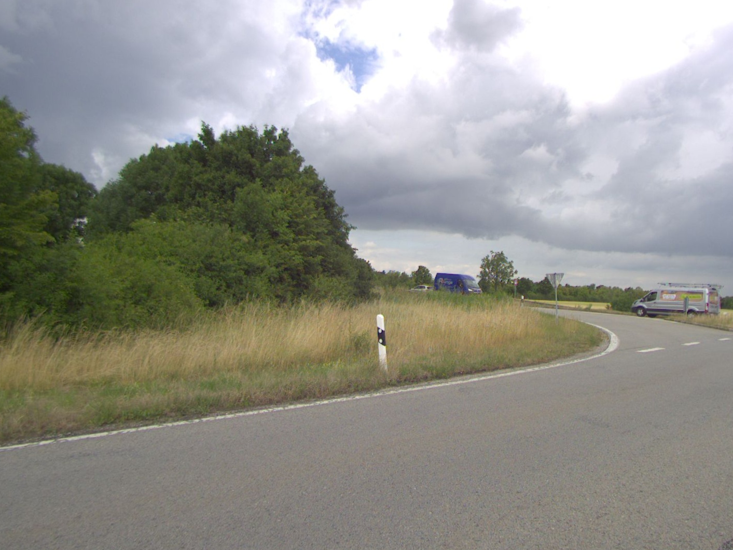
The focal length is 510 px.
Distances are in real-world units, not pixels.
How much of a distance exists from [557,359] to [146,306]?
11.1 metres

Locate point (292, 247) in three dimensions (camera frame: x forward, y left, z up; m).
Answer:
(23.68, 3.42, 1.23)

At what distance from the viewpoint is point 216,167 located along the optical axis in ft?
91.2

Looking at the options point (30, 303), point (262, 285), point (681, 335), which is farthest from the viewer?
point (262, 285)

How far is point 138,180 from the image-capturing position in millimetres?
30374

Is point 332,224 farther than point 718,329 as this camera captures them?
Yes

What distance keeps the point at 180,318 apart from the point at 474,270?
57.2 meters

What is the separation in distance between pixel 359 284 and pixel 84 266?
19.7 metres

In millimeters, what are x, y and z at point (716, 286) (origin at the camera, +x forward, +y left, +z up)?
(36450, -25441, -794)

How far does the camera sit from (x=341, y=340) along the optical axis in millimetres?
11171

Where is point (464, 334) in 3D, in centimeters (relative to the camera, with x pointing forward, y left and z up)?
(1460, -283, -166)

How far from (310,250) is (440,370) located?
58.7 ft

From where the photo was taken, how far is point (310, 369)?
781cm

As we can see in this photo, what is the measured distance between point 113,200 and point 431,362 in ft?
87.1

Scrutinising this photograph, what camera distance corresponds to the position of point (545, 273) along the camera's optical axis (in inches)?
920

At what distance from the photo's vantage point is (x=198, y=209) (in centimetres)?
2430

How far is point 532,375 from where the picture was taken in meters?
8.55

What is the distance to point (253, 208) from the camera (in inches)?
932

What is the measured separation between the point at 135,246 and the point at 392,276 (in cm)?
2853

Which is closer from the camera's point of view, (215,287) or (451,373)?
(451,373)

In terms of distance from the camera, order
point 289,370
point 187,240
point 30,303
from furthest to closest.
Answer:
point 187,240, point 30,303, point 289,370

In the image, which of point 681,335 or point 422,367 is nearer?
point 422,367

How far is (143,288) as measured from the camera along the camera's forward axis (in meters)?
15.1
